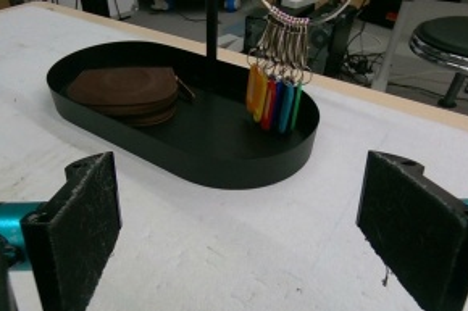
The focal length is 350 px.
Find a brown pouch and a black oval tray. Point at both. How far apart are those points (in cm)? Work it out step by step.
Brown pouch: at (129, 92), depth ~ 33.8 cm
Black oval tray: at (210, 145), depth ~ 32.0 cm
Gap across the image ~ 9.5 cm
Depth gap = 33.8 - 32.0 = 1.8 cm
Straight-line distance = sqrt(gap across the image**2 + depth gap**2) = sqrt(9.5**2 + 1.8**2) = 9.7 cm
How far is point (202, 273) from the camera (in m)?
0.22
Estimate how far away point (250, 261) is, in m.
0.23
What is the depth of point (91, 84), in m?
0.35
